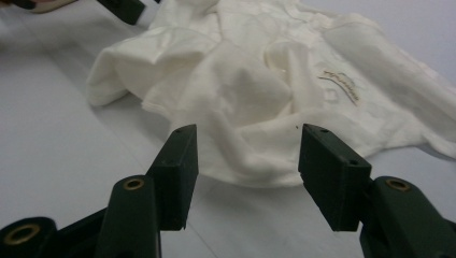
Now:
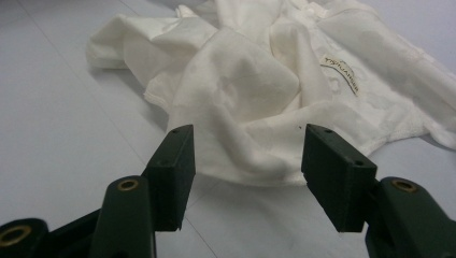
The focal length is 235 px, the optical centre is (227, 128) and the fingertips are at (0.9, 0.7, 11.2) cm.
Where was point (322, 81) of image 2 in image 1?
[311, 90]
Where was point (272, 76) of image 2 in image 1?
[267, 85]
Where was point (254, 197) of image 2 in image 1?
[250, 199]
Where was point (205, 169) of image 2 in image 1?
[204, 170]
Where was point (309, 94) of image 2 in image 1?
[299, 101]
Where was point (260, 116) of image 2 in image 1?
[255, 121]
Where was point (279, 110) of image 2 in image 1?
[272, 115]
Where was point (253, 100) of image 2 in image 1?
[249, 106]
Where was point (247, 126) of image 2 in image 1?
[243, 130]
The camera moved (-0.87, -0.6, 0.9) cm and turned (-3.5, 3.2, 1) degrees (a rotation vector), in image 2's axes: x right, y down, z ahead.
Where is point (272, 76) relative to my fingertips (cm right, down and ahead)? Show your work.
Match in image 1: (267, 85)
Lens distortion: small
Without the rotation = (267, 85) rotated by (3.5, -3.2, -1) degrees = (253, 70)
Shift in x = 253 − 272 = -19 px
Pixels from centre = 253 − 227 = 26 px
Depth = (focal length × move right − pixels from centre × move ahead) / shift = (235 × (-0.87) − 26 × 0.9) / (-19) = (-204.45 − 23.4) / (-19) = -227.85 / (-19) = 12.0 cm
Right of the camera = (x − centre x) × depth / focal length = (272 − 227) × 12.0 / 235 = 2.3 cm
Down from the camera = (y − centre y) × depth / focal length = (76 − 128) × 12.0 / 235 = -2.7 cm
Offset = (right, down, depth) − fingertips = (2.3, -2.7, 12.0) − (0.9, 0.7, 11.2) = (1.4, -3.4, 0.8) cm
Between the fingers? no
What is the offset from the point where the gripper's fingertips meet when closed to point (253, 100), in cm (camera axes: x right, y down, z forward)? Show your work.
Match in image 1: (249, 106)
Lens distortion: small
Without the rotation = (249, 106) rotated by (3.5, -3.2, -1) degrees = (235, 91)
Shift in x = 235 − 253 = -18 px
Pixels from centre = 235 − 227 = 8 px
Depth = (focal length × move right − pixels from centre × move ahead) / shift = (235 × (-0.87) − 8 × 0.9) / (-18) = (-204.45 − 7.2) / (-18) = -211.65 / (-18) = 11.8 cm
Right of the camera = (x − centre x) × depth / focal length = (253 − 227) × 11.8 / 235 = 1.3 cm
Down from the camera = (y − centre y) × depth / focal length = (100 − 128) × 11.8 / 235 = -1.4 cm
Offset = (right, down, depth) − fingertips = (1.3, -1.4, 11.8) − (0.9, 0.7, 11.2) = (0.4, -2.1, 0.6) cm
Between the fingers? no
